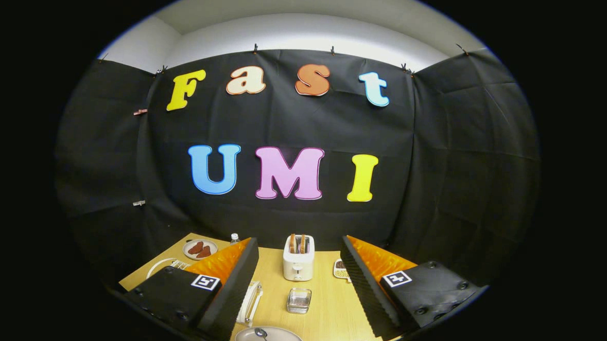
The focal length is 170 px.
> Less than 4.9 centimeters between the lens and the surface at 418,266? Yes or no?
No.
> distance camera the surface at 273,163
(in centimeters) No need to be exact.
Roughly 85 centimeters.
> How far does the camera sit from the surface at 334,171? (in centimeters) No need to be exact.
Roughly 88 centimeters.
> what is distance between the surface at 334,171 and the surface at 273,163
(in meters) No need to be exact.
Roughly 0.32 meters.
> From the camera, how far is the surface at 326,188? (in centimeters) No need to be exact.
Roughly 88 centimeters.
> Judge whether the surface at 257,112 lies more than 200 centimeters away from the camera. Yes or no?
No.
